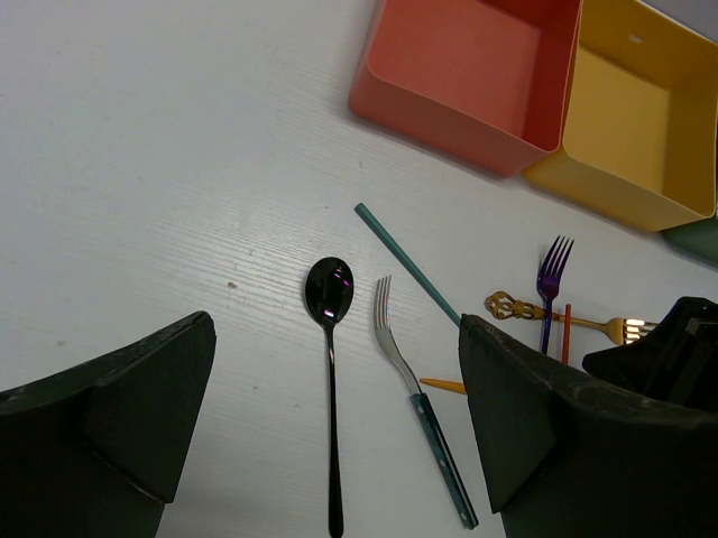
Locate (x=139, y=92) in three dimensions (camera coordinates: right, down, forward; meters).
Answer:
(-0.167, -0.143, 0.345)

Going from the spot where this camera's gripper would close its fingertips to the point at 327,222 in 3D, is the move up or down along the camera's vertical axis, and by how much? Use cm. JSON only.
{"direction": "up", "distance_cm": 5.9}

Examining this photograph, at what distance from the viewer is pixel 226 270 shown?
33.9cm

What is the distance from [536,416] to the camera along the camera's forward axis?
0.09 metres

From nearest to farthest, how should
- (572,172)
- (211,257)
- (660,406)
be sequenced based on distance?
(660,406), (211,257), (572,172)

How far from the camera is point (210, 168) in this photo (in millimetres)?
350

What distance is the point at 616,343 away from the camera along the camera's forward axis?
0.43 meters

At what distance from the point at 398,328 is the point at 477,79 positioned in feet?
0.88

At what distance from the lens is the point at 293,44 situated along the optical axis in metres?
0.39

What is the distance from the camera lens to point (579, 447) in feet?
0.23

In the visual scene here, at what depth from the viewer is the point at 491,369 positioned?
0.11 meters

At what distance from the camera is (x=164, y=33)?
359mm

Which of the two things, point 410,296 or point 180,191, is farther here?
point 410,296

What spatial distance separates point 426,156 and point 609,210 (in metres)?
0.20

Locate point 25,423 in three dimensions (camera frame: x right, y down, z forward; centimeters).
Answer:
(-4.8, 2.2, 6.5)

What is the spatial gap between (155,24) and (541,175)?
1.202 ft

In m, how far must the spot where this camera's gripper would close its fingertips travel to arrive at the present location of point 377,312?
0.22

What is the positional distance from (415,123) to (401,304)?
157mm

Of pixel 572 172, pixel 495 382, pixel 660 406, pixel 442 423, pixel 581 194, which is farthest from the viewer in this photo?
pixel 581 194

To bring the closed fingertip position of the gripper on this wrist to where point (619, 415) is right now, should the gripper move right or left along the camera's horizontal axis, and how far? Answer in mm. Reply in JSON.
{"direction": "right", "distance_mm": 45}

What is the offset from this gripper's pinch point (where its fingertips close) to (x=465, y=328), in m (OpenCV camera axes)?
(0.042, 0.001, -0.009)

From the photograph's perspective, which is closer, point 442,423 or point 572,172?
point 442,423

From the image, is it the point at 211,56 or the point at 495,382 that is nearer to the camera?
the point at 495,382

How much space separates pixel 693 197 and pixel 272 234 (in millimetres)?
425

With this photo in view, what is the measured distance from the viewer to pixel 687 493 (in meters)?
0.05

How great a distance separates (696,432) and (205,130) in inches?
14.52

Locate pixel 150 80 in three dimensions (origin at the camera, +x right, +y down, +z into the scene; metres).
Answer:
(-0.160, -0.155, 0.349)
